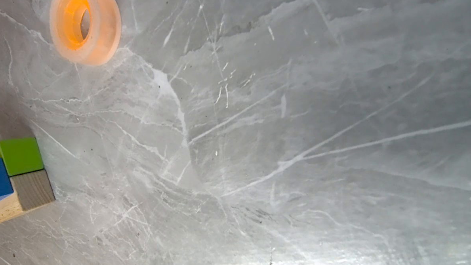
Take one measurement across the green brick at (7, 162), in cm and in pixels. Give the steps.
True size ≈ 3.0 cm
Edges: (3, 140), (10, 176)
Size in pixels = √((10 − 3)² + (176 − 140)²) = 37 px
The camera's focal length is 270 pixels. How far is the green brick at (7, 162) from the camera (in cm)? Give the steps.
Distance = focal length × true size ÷ size in pixels = 270 × 3.0 ÷ 37 = 21.9 cm
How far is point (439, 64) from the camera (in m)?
0.12
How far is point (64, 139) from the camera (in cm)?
23.2
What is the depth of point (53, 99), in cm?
23.0
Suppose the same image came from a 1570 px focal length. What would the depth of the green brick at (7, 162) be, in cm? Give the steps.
Distance = focal length × true size ÷ size in pixels = 1570 × 3.0 ÷ 37 = 127.3 cm
